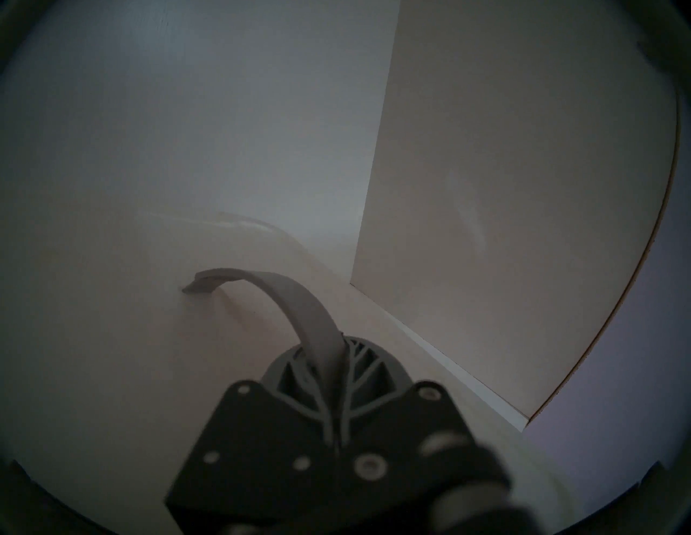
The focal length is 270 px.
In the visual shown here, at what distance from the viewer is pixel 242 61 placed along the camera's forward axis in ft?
1.121

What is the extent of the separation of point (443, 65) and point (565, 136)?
0.243 meters

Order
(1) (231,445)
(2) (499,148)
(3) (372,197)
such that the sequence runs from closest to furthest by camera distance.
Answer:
(1) (231,445) < (2) (499,148) < (3) (372,197)

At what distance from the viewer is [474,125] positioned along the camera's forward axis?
406 millimetres

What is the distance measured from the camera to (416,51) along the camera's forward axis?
44.5 cm

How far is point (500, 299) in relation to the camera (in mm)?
437

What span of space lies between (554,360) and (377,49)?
0.647 metres

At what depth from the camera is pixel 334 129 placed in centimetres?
49.5

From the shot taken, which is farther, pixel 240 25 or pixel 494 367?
pixel 494 367

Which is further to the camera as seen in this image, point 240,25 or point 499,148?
point 499,148

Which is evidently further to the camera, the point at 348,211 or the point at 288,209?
the point at 348,211

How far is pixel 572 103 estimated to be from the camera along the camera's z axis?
0.285 metres

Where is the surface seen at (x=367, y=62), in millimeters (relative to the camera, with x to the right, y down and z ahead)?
(50, -388, 464)

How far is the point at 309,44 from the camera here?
0.386 m

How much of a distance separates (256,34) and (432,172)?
1.231 ft

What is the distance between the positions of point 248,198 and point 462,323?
47.0cm

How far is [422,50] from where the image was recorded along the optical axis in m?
0.436

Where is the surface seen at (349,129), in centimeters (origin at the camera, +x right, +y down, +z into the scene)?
(1.6, -27.2, 51.6)

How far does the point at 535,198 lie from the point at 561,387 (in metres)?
0.314

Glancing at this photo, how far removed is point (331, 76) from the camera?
438mm

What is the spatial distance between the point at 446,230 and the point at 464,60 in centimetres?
30.0

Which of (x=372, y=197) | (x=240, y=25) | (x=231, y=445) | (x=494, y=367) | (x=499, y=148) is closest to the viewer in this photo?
(x=231, y=445)

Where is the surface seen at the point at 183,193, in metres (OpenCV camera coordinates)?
(-0.243, -0.108, 0.382)
